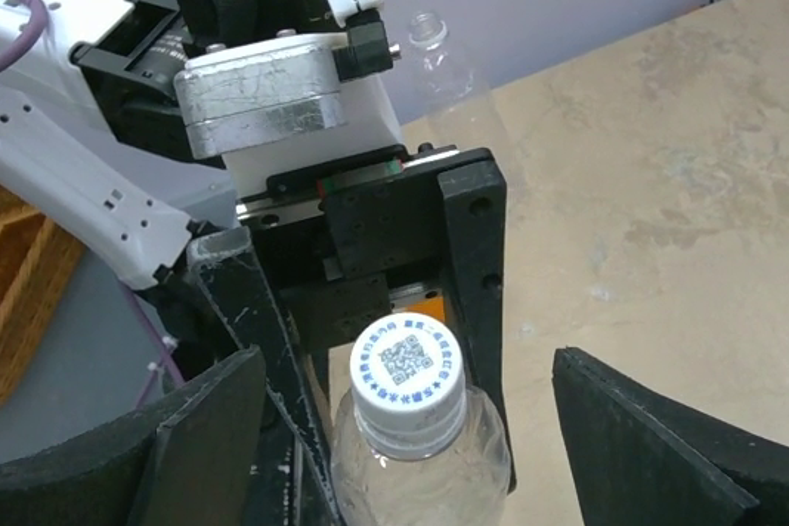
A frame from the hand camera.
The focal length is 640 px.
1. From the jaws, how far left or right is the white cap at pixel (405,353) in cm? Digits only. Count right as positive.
-0.1
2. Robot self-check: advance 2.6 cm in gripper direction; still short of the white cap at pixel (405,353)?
no
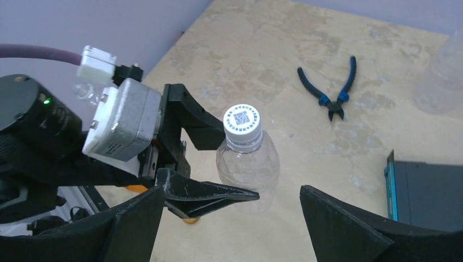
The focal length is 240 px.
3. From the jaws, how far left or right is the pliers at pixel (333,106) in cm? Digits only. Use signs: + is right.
19.4
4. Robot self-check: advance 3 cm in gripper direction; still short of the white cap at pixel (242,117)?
yes
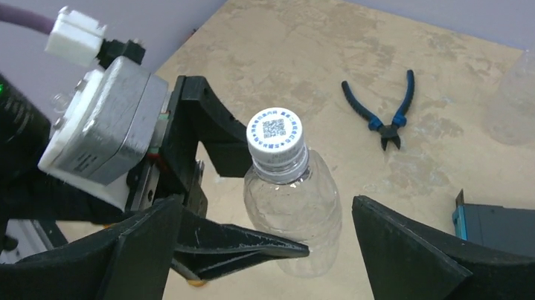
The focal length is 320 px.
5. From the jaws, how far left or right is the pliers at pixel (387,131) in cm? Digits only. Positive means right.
18.2
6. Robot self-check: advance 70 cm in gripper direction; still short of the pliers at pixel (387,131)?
no
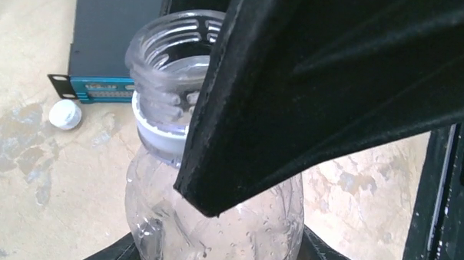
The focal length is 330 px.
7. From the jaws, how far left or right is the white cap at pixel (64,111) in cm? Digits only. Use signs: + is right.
-18.6
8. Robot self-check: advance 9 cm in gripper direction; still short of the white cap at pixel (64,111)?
yes
